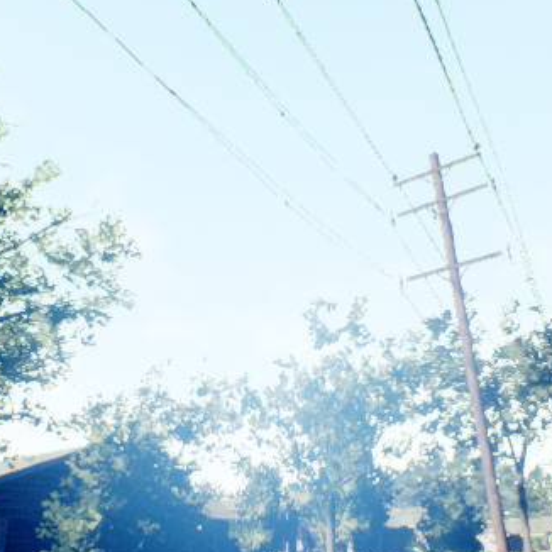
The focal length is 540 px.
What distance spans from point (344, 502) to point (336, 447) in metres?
9.76

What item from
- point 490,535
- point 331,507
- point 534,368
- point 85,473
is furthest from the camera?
point 490,535

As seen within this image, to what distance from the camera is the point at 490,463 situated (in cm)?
983

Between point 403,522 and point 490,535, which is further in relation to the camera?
point 490,535

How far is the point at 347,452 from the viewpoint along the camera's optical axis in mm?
24481

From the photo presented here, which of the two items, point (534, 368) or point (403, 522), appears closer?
point (534, 368)

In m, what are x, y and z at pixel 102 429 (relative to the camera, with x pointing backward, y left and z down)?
(-12.42, 4.10, 3.71)

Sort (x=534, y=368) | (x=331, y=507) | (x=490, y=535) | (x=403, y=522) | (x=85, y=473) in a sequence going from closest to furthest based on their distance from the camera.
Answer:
(x=85, y=473) → (x=331, y=507) → (x=534, y=368) → (x=403, y=522) → (x=490, y=535)

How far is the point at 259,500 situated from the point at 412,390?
12878 mm

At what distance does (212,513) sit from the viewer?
38056 mm

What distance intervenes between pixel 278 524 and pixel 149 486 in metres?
18.7

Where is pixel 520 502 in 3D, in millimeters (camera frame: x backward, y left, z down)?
(-41028, -19462, 18227)

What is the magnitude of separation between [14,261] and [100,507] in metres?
5.20

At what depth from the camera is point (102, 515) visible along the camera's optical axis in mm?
10348

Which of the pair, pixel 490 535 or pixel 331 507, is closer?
pixel 331 507

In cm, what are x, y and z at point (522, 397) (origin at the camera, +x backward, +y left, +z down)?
(-4685, -2179, 1106)

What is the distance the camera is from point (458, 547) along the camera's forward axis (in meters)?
21.4

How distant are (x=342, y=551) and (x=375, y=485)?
3273mm

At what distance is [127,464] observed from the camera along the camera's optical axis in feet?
36.0

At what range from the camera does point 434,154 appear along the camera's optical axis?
13277mm

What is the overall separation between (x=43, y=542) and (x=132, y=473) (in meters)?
11.0

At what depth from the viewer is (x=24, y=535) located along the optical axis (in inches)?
734

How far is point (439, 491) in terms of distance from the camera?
2309cm
